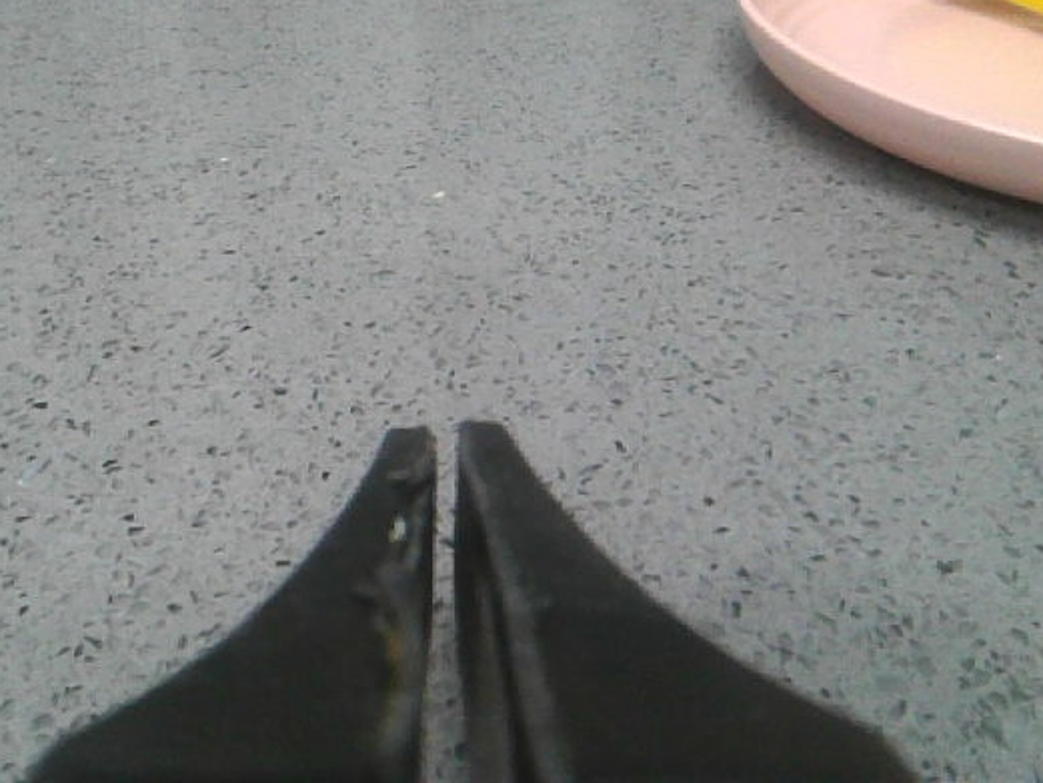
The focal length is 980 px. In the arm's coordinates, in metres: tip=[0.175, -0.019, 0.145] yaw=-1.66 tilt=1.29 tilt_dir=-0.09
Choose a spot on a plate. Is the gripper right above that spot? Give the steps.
Plate: pixel (947, 77)
Spot straight below the gripper: (424, 720)
Error right in the picture ≈ 0.157 m
Error up in the picture ≈ 0.203 m
Picture right, in the arm's axes = (cos(yaw), sin(yaw)) = (cos(-1.66), sin(-1.66)) = (-0.089, -0.996)
Picture up, in the arm's axes = (-sin(yaw), cos(yaw)) = (0.996, -0.089)
Move = error right * picture right + error up * picture up = 0.157 * (-0.089, -0.996) + 0.203 * (0.996, -0.089) = (0.188, -0.174) m
New position = tip + move = (0.175, -0.019) + (0.188, -0.174) = (0.363, -0.193) m
Distance to move = sqrt(0.188^2 + (-0.174)^2) = 0.256 m
Lined up (within 0.02 m)? 0.256 >= 0.02, so no
